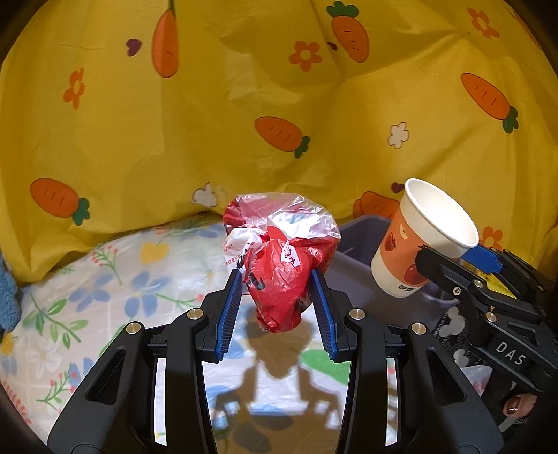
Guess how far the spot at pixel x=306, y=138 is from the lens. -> 53.2 cm
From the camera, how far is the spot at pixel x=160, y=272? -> 32.0 cm
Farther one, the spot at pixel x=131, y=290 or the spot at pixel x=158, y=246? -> the spot at pixel x=158, y=246
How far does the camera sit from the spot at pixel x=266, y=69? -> 40.0 cm
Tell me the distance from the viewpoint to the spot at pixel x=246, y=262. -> 11.5 cm
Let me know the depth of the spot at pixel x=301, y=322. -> 26.3 cm
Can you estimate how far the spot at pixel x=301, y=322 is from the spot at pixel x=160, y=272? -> 24.4 cm
